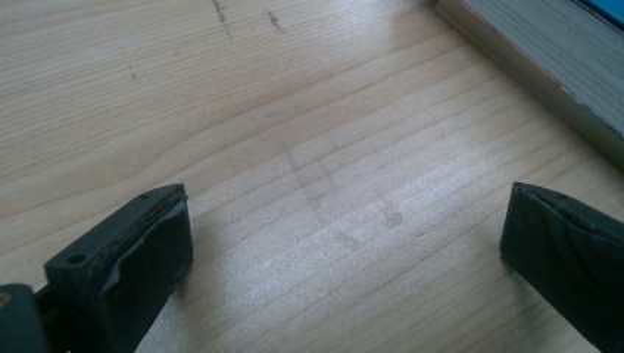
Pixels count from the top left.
Query: Estimate how far from the lens the spot at pixel (x=568, y=274) is. (Unit: centimetres) Number only.
Result: 6.7
Query: Determine whether the spot at pixel (x=105, y=91) is positioned farther from the camera than the spot at pixel (x=423, y=243).
Result: Yes
Query: Find the depth of the spot at pixel (x=601, y=194). (Unit: centimetres) Number only.
Result: 10.5
Query: How far is the spot at pixel (x=46, y=158) located from the spot at pixel (x=601, y=194) in centimetres? Number only.
Result: 19.2
Query: What's the distance from my viewpoint to the spot at pixel (x=46, y=158) in centimetres? Number only.
Result: 11.4
Query: what depth is the spot at pixel (x=137, y=121) at
(Unit: centimetres) Number only.
Result: 12.0
Query: How far does the camera sit from the spot at pixel (x=564, y=118) in centimetres? Number only.
Result: 11.5
Query: Measure the spot at pixel (x=564, y=118) to the spot at pixel (x=568, y=274), straight line. (Unit: centimetres) Number only.
Result: 7.4
